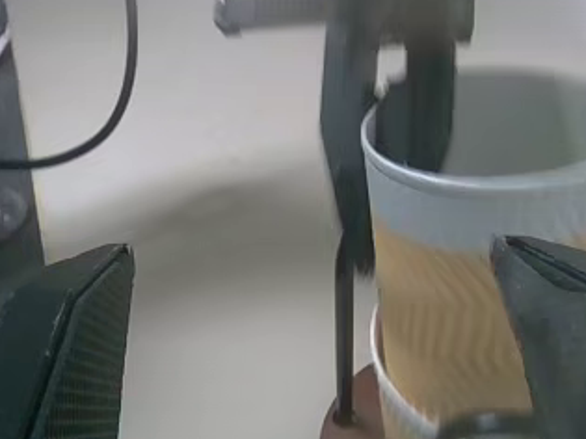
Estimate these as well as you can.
The estimated depth of the spot at pixel <518, 294> from the camera is 9.9 cm.
Seen from the camera, of the spot at pixel <28, 82> and the spot at pixel <17, 425> the further one is the spot at pixel <28, 82>.
From the lens, the spot at pixel <192, 181> is about 41.9 cm away.
The distance separating the spot at pixel <17, 425> and the spot at pixel <203, 285> is roughly 30.9 cm.
The camera sees the spot at pixel <549, 261> at a depth of 9.2 cm.
The spot at pixel <300, 19> and the spot at pixel <192, 181> sit about 23.1 cm from each other.
Between the spot at pixel <203, 285> and the spot at pixel <300, 19>, the one that comes first in depth is the spot at pixel <300, 19>.
The spot at pixel <28, 82> lies at a distance from the spot at pixel <549, 261> of about 45.8 cm.
